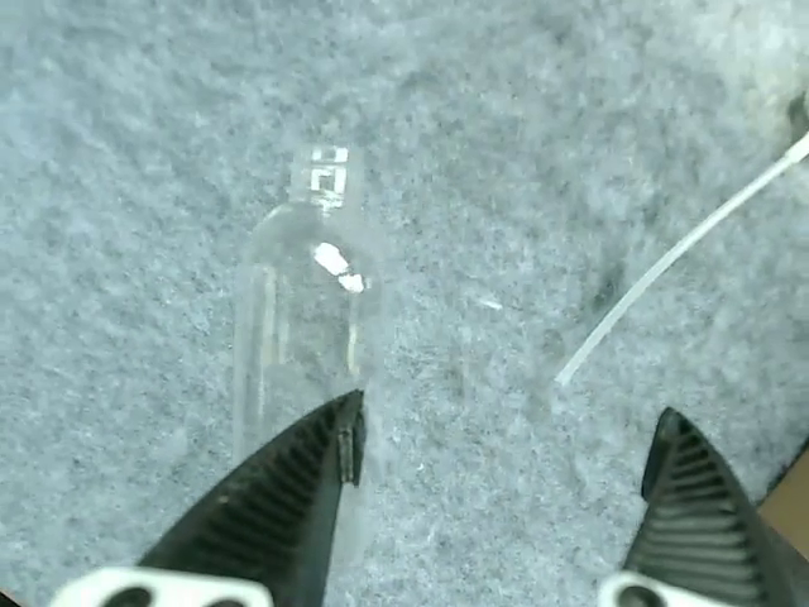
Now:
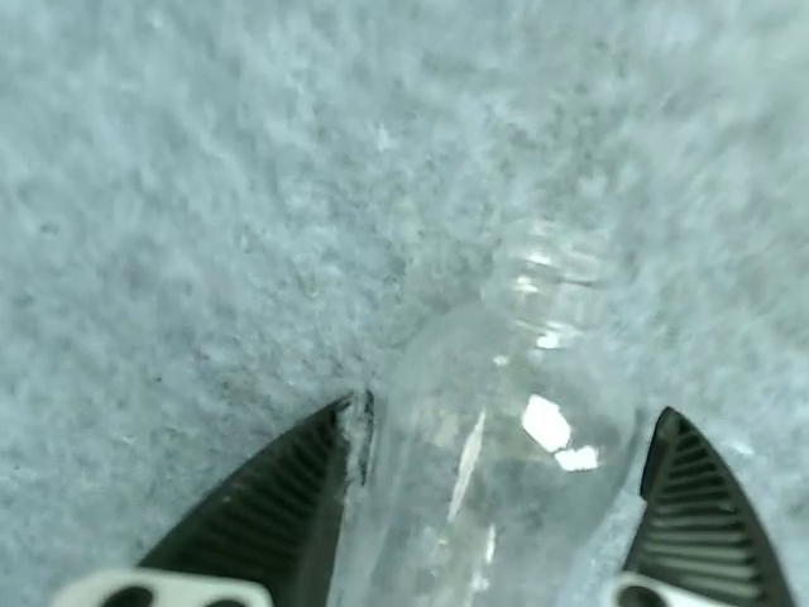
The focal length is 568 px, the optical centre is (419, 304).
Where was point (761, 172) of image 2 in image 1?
[438, 105]
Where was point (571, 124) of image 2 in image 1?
[309, 92]
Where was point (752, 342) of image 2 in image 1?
[473, 221]
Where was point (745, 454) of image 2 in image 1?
[498, 308]
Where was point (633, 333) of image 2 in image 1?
[392, 227]
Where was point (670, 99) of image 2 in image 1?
[367, 68]
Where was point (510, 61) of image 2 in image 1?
[264, 59]
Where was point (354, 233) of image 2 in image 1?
[190, 183]
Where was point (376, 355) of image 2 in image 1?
[222, 270]
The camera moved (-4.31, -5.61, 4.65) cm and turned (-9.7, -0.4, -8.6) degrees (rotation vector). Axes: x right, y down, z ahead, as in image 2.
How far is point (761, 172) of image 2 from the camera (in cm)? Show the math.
Match in image 1: (438, 105)
Lens distortion: small
Without the rotation = (438, 105) rotated by (9.7, 0.4, 8.6) degrees = (483, -5)
Shift in x = 483 − 761 = -278 px
Pixels from centre = 483 − 419 = 64 px
Depth = (focal length × move right − pixels from centre × move ahead) / shift = (568 × (-4.31) − 64 × 4.65) / (-278) = (-2448.08 − 297.6) / (-278) = -2745.68 / (-278) = 9.9 cm
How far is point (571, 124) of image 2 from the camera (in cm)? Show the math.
Match in image 1: (309, 92)
Lens distortion: small
Without the rotation = (309, 92) rotated by (9.7, 0.4, 8.6) degrees = (347, -41)
Shift in x = 347 − 571 = -224 px
Pixels from centre = 347 − 419 = -72 px
Depth = (focal length × move right − pixels from centre × move ahead) / shift = (568 × (-4.31) − (-72) × 4.65) / (-224) = (-2448.08 − (-334.8)) / (-224) = -2113.28 / (-224) = 9.4 cm
